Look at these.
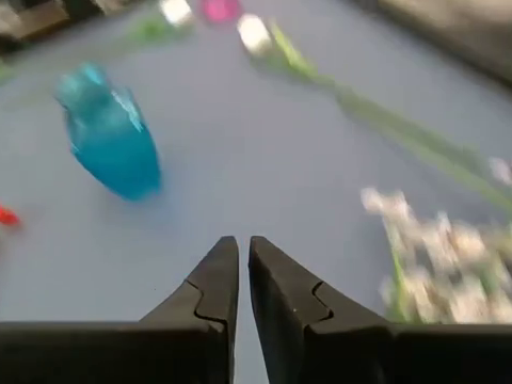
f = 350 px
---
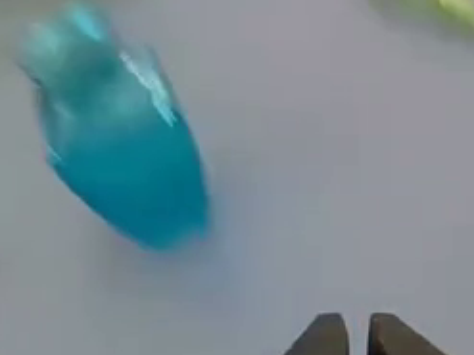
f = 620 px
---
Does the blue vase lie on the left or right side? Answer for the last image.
left
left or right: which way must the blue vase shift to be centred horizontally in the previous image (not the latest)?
right
